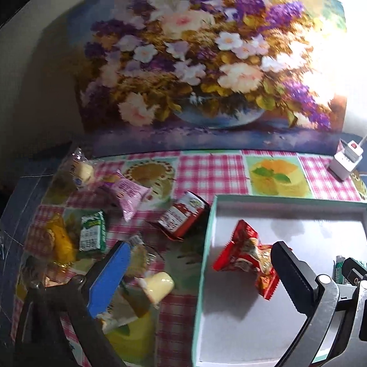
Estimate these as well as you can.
**how long is the red carton at (183, 217) actually, not in the image
[A] 6.9 cm [B] 15.1 cm**
[A] 6.9 cm

**What depth would a depth sensor at the camera report for the pink packet at (129, 195)?
[A] 95.4 cm [B] 49.2 cm [C] 25.3 cm [D] 13.1 cm**
[C] 25.3 cm

